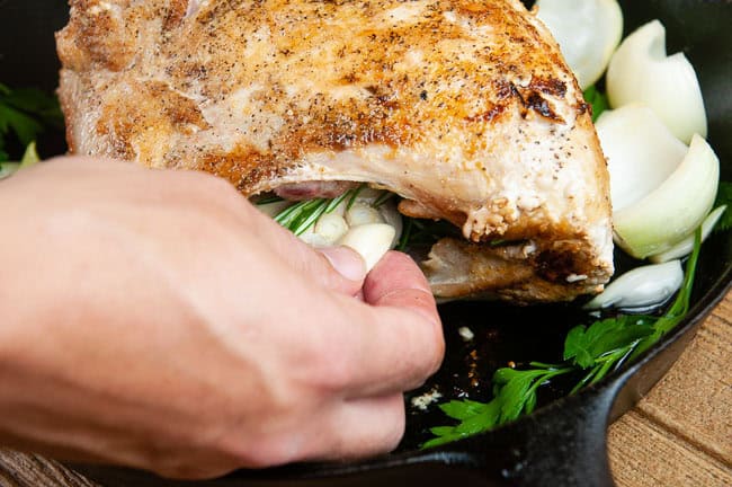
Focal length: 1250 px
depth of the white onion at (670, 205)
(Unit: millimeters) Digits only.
487
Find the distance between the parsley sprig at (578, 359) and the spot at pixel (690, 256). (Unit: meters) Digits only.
0.071
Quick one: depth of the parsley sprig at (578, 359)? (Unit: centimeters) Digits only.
46.0
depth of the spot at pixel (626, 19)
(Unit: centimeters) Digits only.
57.5
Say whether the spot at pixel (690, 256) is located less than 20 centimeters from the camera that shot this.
Nope
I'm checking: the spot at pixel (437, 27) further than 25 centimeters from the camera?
Yep
